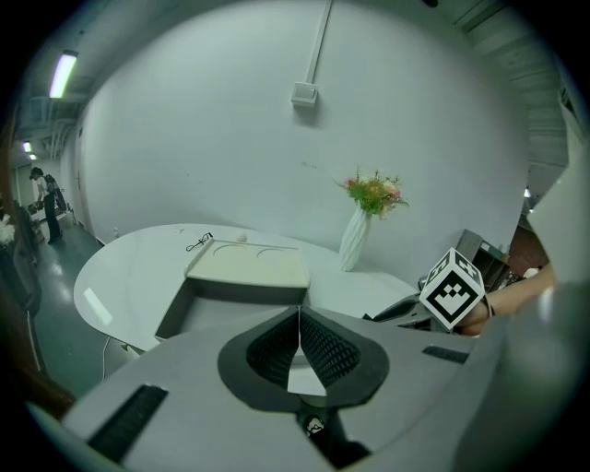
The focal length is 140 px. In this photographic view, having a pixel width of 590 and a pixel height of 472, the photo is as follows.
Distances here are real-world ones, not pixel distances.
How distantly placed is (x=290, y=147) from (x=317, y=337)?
57.6cm

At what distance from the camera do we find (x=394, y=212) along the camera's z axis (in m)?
0.535

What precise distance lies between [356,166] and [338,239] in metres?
0.312

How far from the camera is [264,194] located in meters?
0.561

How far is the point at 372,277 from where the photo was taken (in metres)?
0.448

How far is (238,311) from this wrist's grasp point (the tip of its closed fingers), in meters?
0.211

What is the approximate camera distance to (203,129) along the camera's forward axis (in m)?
0.463

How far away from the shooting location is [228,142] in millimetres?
486

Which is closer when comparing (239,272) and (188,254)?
(239,272)

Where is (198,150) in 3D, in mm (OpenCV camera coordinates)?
(-454, -400, 503)

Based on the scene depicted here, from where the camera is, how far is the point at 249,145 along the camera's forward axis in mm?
487

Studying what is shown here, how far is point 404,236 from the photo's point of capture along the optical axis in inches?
22.40

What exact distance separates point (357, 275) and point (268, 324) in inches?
17.53

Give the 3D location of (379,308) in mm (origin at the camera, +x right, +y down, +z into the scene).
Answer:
(224, 195, 324)

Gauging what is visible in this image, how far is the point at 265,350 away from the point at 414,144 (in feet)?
2.501

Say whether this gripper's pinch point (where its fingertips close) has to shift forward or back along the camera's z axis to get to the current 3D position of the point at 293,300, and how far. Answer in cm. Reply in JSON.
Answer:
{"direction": "forward", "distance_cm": 16.9}

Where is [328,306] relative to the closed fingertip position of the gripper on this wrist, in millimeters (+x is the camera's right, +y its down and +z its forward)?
(68, 115, 202)

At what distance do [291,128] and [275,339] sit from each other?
60.9cm

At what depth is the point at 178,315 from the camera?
18.2 cm

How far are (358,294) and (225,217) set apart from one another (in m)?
0.628

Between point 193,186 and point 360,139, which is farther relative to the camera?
point 193,186

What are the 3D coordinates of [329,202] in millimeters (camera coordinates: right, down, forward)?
(132, -141, 549)

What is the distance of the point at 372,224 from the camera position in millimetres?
564

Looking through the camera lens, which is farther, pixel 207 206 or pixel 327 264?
pixel 207 206

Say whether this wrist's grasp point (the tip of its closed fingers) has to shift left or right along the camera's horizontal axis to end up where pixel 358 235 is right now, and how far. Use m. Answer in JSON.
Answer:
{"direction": "right", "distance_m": 0.173}

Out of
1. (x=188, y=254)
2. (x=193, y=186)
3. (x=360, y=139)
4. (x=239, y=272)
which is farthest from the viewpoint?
(x=193, y=186)

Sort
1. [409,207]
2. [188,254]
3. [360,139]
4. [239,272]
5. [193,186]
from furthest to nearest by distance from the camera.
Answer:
1. [193,186]
2. [409,207]
3. [360,139]
4. [188,254]
5. [239,272]
